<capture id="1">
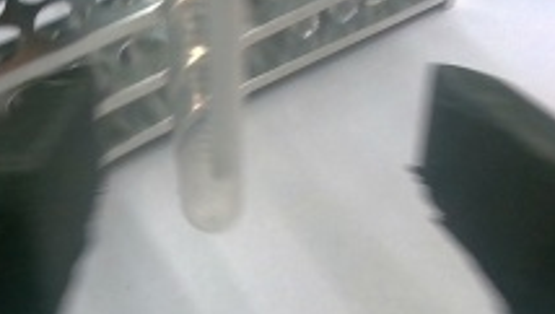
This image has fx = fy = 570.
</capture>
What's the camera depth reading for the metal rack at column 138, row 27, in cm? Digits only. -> 18.9
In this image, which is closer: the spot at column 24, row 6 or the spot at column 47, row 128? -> spot at column 47, row 128
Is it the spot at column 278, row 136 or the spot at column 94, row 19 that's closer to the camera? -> spot at column 94, row 19
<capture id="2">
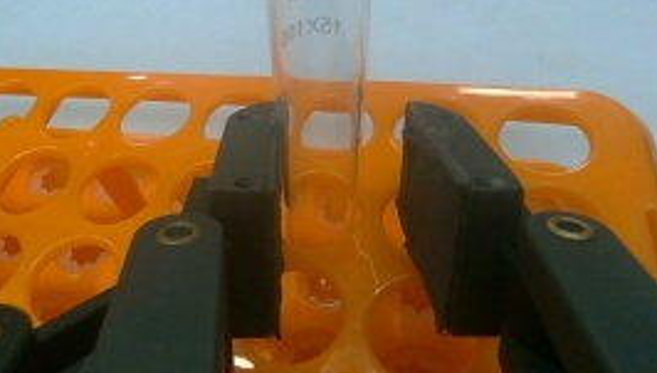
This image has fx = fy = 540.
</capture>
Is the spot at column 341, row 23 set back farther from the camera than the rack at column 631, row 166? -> nope
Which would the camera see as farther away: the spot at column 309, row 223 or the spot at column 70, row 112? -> spot at column 70, row 112
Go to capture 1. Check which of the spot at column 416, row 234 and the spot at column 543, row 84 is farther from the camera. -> spot at column 543, row 84
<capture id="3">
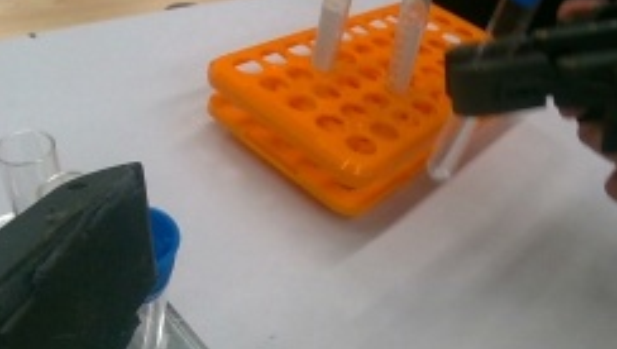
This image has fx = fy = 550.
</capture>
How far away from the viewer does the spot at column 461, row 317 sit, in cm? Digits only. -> 28.1
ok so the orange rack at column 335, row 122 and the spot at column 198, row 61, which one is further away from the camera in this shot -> spot at column 198, row 61
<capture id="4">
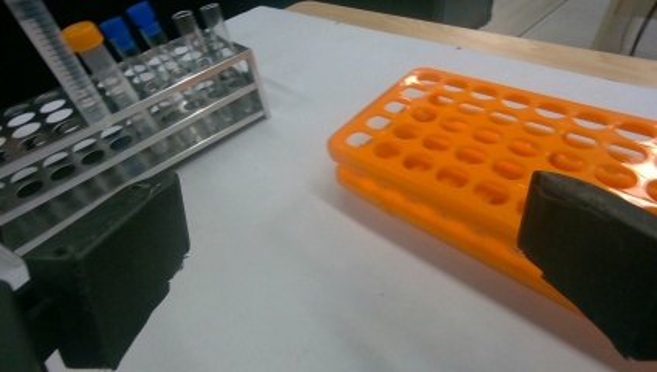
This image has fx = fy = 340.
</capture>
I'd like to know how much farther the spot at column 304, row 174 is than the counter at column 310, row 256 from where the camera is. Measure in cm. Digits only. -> 5.8
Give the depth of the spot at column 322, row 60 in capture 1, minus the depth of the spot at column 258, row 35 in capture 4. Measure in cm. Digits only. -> -24.6
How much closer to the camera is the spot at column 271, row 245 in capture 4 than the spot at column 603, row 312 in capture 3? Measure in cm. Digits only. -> 6.5
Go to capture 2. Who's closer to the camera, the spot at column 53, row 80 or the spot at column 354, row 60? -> spot at column 354, row 60
